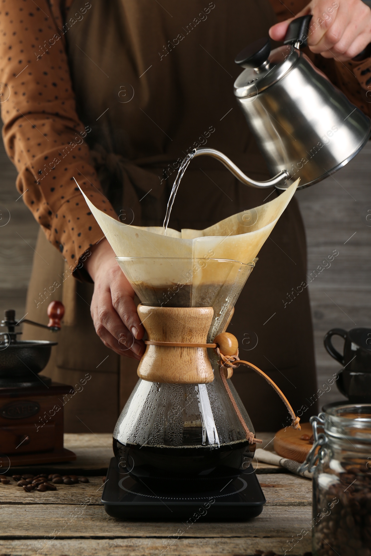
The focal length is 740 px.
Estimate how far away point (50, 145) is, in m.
1.037
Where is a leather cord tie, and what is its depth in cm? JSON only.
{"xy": [224, 377], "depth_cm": 72.2}
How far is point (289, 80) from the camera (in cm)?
87.9
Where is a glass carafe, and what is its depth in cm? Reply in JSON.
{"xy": [185, 409], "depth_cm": 68.6}
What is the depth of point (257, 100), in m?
0.895
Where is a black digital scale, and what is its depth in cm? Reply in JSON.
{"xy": [180, 501], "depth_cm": 68.0}
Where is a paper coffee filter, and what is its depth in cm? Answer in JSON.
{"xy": [195, 241], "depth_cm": 67.3}
